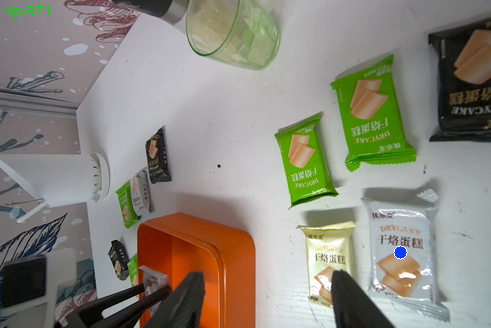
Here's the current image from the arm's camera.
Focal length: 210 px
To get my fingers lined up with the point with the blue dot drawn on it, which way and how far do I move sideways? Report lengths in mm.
106 right
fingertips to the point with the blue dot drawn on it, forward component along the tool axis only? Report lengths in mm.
58
